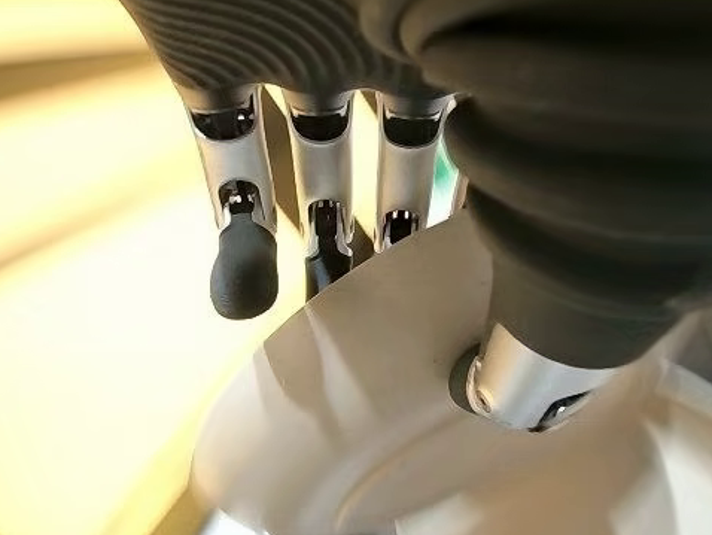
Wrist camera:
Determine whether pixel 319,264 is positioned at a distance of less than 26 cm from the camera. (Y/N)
Y.
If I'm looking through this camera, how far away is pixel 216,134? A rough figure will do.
13 cm.
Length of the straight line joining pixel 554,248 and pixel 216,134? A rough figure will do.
9 cm.
